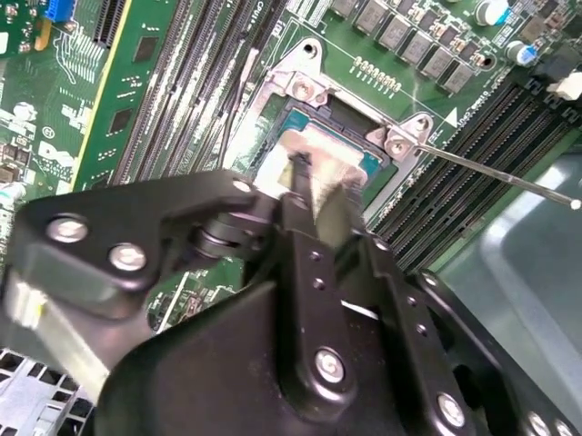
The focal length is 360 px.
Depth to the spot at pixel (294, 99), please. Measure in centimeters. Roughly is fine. 14 centimeters
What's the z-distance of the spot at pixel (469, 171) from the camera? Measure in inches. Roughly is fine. 6 inches
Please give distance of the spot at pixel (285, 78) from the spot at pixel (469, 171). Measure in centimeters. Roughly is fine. 9 centimeters
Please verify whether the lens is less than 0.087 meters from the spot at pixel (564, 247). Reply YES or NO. NO
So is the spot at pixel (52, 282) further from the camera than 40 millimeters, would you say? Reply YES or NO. YES
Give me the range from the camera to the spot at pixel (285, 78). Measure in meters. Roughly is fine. 0.14 meters
